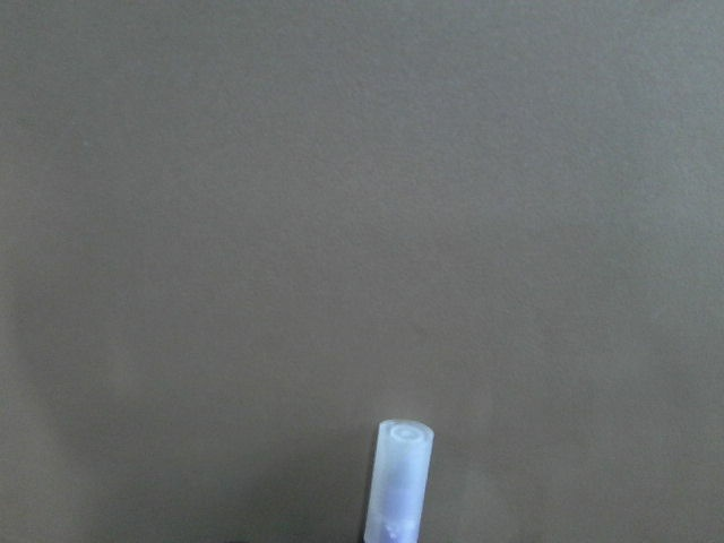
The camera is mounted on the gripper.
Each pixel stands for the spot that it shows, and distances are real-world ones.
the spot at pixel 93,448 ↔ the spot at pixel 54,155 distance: 85 millimeters
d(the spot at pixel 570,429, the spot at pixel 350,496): 70 millimeters
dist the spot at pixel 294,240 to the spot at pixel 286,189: 14 millimeters
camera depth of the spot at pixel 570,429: 157 millimeters
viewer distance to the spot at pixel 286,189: 146 millimeters
